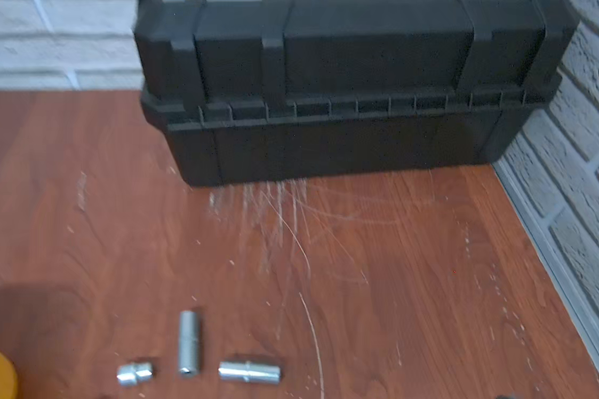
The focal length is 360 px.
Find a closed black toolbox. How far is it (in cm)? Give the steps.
Pixel: (346, 60)
Edge pixels: (141, 65), (575, 30)
Size in the image = √((575 - 141)² + (65 - 30)²) = 435 px
Physical size ≈ 40.0 cm
Depth = focal length × physical size / size in the image = 360 × 40.0 / 435 = 33.1 cm
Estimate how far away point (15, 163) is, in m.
0.432
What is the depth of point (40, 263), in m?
0.353
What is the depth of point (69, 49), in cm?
49.8
